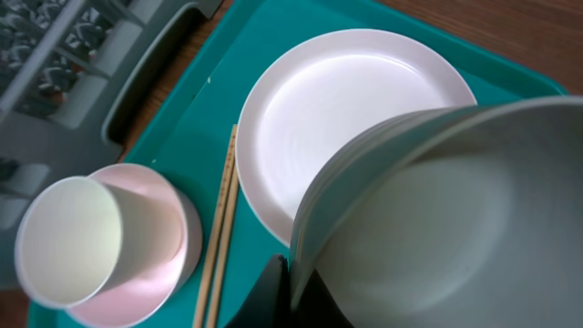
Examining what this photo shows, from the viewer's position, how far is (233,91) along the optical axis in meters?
0.28

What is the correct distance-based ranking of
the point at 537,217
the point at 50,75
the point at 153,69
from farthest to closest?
the point at 153,69
the point at 50,75
the point at 537,217

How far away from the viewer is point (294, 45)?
0.28 meters

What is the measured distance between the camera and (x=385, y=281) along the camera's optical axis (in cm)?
12.5

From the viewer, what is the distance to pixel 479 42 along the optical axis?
24.6 cm

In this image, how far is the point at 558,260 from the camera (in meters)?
0.10

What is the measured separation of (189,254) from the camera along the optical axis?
0.719 feet

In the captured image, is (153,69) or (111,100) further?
(153,69)

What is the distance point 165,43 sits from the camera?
275 mm

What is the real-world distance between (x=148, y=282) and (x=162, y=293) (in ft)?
0.08

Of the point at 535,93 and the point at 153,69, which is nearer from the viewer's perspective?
the point at 535,93

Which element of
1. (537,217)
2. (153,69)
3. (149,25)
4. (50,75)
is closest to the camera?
(537,217)

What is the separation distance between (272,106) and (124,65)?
0.429ft

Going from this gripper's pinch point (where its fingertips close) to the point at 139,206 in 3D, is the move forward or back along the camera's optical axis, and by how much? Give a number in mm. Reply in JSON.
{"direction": "forward", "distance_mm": 99}

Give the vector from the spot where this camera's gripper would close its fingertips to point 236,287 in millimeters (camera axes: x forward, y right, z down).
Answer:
(150, -43, 69)

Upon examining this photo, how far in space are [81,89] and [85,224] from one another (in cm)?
11.0

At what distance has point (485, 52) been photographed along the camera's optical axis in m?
0.23

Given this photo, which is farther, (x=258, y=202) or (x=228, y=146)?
(x=228, y=146)

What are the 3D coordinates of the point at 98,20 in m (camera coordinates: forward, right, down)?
(0.221, -0.144, -0.108)

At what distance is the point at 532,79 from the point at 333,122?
15.0 cm

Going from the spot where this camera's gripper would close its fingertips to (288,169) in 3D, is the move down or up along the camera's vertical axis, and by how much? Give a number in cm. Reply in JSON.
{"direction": "up", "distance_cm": 3.0}

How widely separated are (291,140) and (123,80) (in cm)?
15.6

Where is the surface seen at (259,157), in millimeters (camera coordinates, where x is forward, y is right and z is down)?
(252, -25, -5)

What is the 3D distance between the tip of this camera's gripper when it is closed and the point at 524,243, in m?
0.09

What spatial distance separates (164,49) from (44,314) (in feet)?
0.86

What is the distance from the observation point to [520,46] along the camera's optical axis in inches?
9.42

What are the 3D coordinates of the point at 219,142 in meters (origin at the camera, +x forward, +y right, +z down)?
(0.273, -0.064, -0.019)
